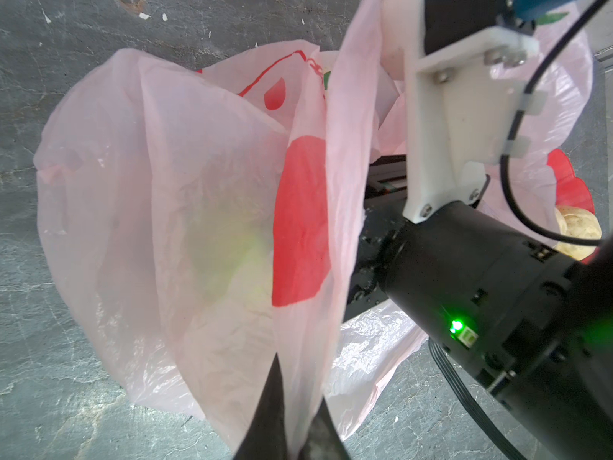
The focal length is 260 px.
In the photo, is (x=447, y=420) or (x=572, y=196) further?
(x=572, y=196)

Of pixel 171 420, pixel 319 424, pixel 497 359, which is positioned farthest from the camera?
pixel 171 420

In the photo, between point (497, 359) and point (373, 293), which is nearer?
point (497, 359)

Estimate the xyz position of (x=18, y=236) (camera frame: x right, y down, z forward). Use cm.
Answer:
(-17.9, 0.4, 14.9)

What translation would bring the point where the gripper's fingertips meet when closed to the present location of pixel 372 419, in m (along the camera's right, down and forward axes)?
(0.073, 0.132, 0.177)

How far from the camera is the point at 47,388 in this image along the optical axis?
0.156 m

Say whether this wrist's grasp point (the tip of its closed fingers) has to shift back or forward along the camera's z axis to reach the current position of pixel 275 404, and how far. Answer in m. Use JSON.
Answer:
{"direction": "back", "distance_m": 0.026}

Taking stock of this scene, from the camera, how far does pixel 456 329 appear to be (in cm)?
10.2

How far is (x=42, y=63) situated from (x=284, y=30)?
0.611ft

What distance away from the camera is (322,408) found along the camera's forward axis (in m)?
0.071

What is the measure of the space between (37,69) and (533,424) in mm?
300

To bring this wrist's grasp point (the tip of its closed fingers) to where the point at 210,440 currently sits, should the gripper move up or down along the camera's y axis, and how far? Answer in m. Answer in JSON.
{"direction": "down", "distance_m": 0.104}

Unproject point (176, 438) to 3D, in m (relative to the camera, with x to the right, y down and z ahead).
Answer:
(-0.096, 0.142, 0.190)

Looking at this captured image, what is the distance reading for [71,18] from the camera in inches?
6.31

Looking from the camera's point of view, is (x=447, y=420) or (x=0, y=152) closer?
(x=0, y=152)

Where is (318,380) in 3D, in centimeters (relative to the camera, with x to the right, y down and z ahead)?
(0.3, 3.9, 7.5)

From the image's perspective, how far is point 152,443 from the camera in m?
0.182

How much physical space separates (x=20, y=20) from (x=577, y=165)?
78.2 centimetres

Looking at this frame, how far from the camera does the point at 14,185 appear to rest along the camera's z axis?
0.148 metres

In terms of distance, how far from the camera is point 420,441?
11.92 inches

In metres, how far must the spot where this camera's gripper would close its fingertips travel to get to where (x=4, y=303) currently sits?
0.183

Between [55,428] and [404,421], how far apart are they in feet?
0.996

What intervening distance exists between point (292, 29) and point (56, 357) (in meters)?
0.303

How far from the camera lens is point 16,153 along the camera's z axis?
0.486 ft

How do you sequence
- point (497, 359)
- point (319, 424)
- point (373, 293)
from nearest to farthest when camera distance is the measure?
1. point (319, 424)
2. point (497, 359)
3. point (373, 293)

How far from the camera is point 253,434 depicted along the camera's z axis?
62 mm
